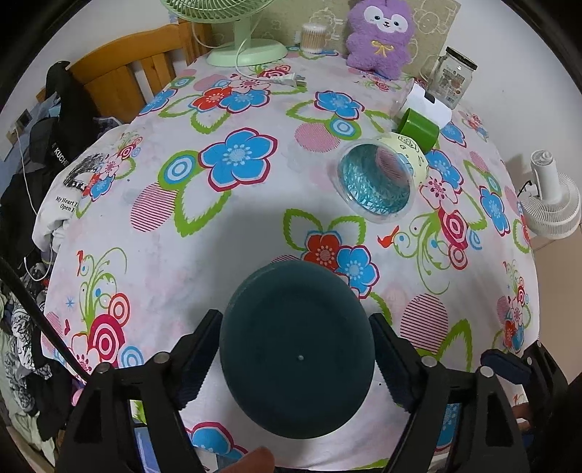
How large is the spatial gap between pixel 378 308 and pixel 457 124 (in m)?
0.42

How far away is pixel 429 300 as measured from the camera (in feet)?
0.58

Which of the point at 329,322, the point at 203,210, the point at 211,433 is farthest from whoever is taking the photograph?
the point at 203,210

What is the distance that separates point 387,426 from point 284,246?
0.611ft

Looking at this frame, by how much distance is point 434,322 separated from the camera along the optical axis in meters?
0.17

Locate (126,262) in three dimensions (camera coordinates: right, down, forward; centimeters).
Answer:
(-16.0, 0.9, 17.1)

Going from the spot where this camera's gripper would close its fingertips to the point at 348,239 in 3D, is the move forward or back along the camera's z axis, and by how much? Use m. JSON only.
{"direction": "forward", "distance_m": 0.062}

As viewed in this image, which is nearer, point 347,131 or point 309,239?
point 309,239

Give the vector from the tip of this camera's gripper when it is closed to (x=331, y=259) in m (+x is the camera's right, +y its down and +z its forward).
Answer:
(0.032, -0.030, 0.055)

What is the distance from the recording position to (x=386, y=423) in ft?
0.45

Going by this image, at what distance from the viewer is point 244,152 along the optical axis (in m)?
0.22

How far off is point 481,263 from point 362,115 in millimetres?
250

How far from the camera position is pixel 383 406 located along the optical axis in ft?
0.47

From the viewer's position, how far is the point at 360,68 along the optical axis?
1.072 ft

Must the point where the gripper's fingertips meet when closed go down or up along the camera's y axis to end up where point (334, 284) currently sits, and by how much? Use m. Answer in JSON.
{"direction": "up", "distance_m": 0.025}

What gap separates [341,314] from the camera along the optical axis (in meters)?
0.07

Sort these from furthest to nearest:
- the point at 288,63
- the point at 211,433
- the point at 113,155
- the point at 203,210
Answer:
1. the point at 288,63
2. the point at 113,155
3. the point at 203,210
4. the point at 211,433

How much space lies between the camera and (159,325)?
0.16 meters

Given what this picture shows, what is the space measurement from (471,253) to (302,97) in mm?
305

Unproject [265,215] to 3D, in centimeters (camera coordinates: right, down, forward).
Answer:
(-2.5, -3.4, 19.6)

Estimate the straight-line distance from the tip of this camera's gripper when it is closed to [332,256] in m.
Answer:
0.07

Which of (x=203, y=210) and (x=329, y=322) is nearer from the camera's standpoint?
(x=329, y=322)

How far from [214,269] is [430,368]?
0.540 feet

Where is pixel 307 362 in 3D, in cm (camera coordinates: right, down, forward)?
(0.4, 3.2, 6.1)

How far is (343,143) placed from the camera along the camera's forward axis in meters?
0.23

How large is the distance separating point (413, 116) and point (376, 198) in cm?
12.8

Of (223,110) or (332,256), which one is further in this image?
(223,110)
